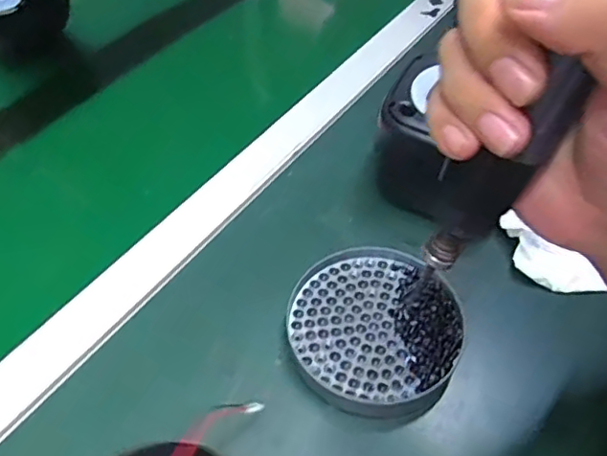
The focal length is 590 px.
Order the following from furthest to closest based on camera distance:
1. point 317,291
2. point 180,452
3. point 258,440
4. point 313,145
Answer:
point 313,145 > point 317,291 > point 258,440 > point 180,452

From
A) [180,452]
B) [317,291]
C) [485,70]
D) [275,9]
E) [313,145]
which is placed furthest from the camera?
[275,9]

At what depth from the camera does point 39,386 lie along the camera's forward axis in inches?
14.97

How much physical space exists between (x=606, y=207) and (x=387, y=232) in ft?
0.864

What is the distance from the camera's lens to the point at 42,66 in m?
0.627

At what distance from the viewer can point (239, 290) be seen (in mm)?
433

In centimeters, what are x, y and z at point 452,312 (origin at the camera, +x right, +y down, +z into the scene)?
(9.9, 5.7, 39.2)

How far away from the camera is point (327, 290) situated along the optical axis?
40.9 centimetres

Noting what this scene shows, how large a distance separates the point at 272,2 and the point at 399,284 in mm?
748

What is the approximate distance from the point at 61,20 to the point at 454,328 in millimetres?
489

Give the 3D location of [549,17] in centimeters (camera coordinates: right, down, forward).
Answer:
(6.6, -5.6, 15.7)

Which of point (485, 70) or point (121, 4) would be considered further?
point (121, 4)

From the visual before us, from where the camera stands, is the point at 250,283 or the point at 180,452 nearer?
the point at 180,452

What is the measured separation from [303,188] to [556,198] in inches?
11.38

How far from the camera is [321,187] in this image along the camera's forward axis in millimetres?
490

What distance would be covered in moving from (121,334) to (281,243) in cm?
13.6

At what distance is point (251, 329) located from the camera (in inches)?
16.40

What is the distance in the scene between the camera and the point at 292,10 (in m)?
1.027

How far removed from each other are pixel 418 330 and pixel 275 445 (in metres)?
0.117

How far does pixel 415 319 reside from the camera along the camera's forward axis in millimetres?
390

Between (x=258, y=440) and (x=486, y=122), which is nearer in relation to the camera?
(x=486, y=122)

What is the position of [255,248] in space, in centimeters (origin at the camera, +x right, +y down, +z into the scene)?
(-3.7, 1.6, 45.4)

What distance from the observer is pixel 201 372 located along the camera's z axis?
39.8 cm
